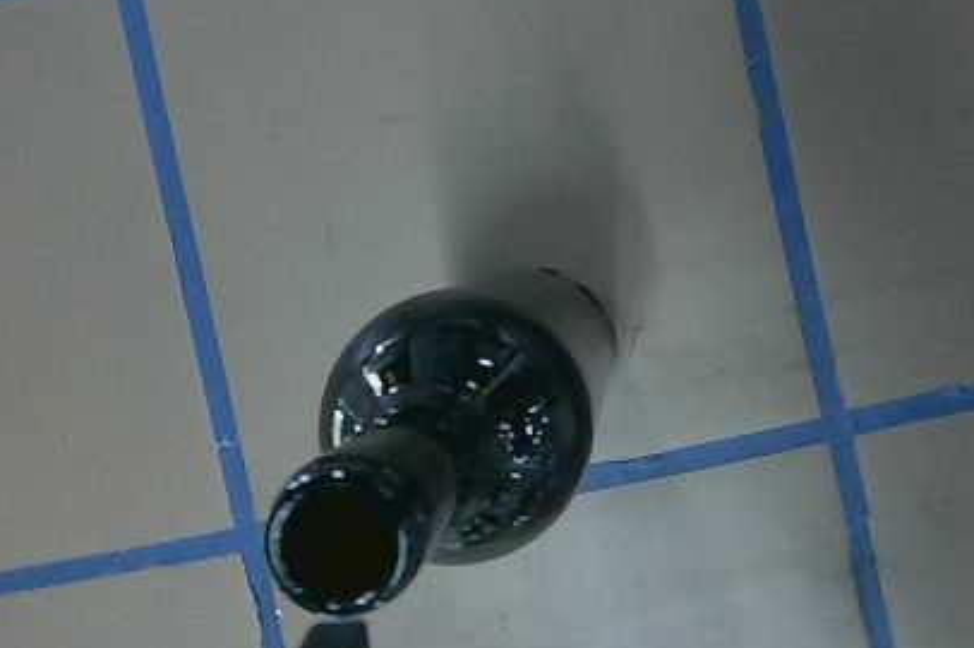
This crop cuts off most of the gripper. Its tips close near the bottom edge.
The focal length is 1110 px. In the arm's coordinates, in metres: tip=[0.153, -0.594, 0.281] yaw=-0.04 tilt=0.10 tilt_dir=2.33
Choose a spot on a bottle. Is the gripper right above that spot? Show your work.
Bottle: pixel (457, 404)
Where the gripper would land: (697, 364)
Gap right in the picture ≈ -0.058 m
Gap up in the picture ≈ 0.017 m, after correcting for the viewing angle (in raw pixels, the point is below the landing spot)
Picture right, in the arm's axes = (cos(yaw), sin(yaw)) = (cos(-0.04), sin(-0.04)) = (0.999, -0.040)
Picture up, in the arm's axes = (-sin(yaw), cos(yaw)) = (0.040, 0.999)
Move = gap right × picture right + gap up × picture up = -0.058 × (0.999, -0.040) + 0.017 × (0.040, 0.999) = (-0.057, 0.019) m
Target = tip + move = (0.153, -0.594) + (-0.057, 0.019) = (0.096, -0.575) m
Distance to move = √((-0.057)² + 0.019²) = 0.060 m
Lined up (within 0.02 m)? 0.060 ≥ 0.02, so no
